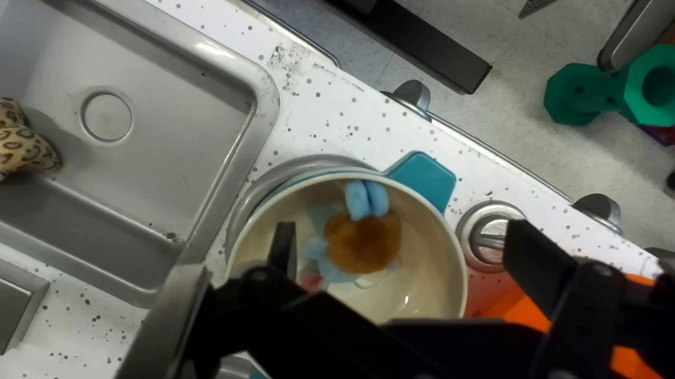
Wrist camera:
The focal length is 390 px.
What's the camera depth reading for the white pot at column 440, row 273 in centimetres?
~20.8cm
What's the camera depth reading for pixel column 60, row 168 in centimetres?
~32.1cm
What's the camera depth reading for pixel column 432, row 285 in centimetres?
~21.3cm
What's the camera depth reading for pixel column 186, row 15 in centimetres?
~24.3cm
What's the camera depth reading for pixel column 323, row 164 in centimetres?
~24.7cm
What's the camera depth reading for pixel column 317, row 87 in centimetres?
~25.6cm
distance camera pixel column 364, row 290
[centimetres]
~23.3cm
